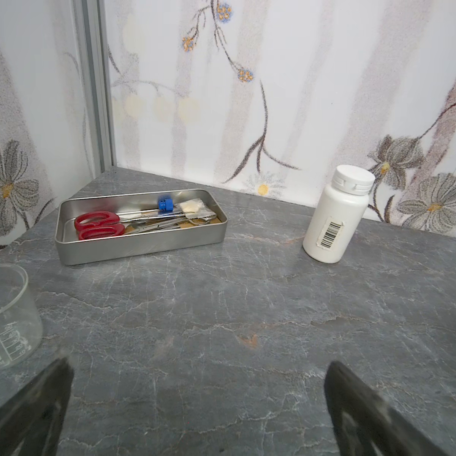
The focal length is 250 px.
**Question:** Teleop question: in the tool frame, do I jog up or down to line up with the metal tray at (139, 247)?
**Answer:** down

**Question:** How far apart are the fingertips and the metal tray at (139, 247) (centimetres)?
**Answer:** 21.2cm

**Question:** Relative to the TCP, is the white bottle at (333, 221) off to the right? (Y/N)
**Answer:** Y

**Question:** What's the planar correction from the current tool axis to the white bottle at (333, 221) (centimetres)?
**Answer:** 15.9cm to the right, 4.0cm down

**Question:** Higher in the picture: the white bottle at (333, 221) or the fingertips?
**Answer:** the white bottle at (333, 221)

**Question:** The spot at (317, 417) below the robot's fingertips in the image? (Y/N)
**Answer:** Y

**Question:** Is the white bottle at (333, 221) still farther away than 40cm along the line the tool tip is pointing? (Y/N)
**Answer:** N

